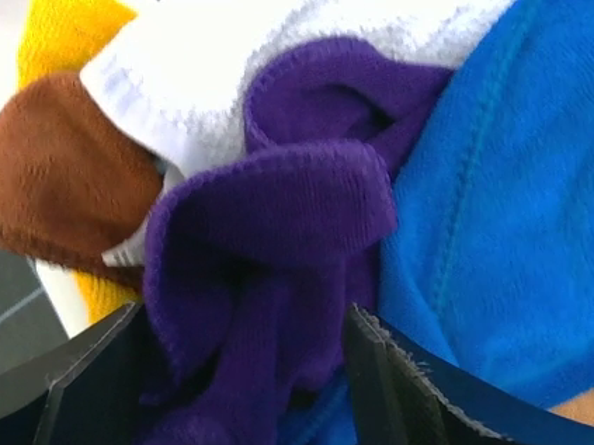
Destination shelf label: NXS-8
Give me the depth of the purple towel near x=280, y=214. Answer: 12.9 cm
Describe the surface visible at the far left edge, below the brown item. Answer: dark grey with a pale line
What distance is the surface at x=149, y=164 from the camera at? Answer: 16.3 cm
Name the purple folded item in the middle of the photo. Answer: a towel or cloth
Distance of the surface at x=330, y=124 from camera < 7 cm? Reply YES or NO. Answer: NO
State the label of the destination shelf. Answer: NXS-8
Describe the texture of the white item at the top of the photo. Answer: fuzzy, looped terry texture
Depth of the surface at x=311, y=156 from the viewer? Answer: 12.1 cm
